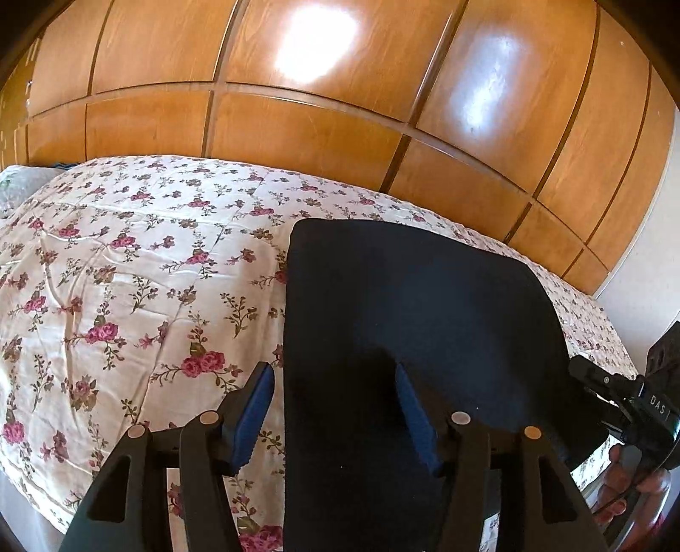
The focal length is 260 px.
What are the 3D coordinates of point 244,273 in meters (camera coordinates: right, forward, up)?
(-0.082, 0.229, 0.019)

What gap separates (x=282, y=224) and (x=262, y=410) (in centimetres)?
24.8

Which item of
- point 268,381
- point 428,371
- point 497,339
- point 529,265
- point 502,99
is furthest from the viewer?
point 529,265

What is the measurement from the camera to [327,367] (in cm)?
13.3

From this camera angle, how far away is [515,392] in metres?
0.145

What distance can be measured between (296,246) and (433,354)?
0.119 m

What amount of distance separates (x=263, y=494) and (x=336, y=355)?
92mm

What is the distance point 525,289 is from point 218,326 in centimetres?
27.8

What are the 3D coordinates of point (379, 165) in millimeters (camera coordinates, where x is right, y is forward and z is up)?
(92, 484, 263)

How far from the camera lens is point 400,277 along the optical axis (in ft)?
0.583

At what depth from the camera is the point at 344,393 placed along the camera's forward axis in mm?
126

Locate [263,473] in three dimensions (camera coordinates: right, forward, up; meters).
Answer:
(-0.040, 0.117, -0.100)

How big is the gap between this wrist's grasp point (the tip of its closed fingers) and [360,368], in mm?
16

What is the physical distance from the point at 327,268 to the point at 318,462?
0.118m

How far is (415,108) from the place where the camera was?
397 millimetres

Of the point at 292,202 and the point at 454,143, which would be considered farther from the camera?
the point at 454,143

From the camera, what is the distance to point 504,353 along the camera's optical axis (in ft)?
0.528

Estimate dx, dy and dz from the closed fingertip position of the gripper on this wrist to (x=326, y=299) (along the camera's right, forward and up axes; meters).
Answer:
(-0.004, 0.027, 0.031)

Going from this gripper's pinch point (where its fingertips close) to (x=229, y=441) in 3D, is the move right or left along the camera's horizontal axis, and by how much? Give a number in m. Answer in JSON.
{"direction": "left", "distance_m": 0.031}

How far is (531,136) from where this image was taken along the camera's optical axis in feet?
1.303

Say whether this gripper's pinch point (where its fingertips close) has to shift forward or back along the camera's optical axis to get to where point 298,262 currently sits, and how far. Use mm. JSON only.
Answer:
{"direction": "forward", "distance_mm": 45}

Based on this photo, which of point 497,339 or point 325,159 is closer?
point 497,339

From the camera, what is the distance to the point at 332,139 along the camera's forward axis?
0.442 m

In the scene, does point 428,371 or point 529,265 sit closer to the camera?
point 428,371

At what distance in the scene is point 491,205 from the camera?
1.769 feet

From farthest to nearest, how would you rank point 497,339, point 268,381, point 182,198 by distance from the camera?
1. point 182,198
2. point 497,339
3. point 268,381

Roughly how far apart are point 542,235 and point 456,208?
33.9cm
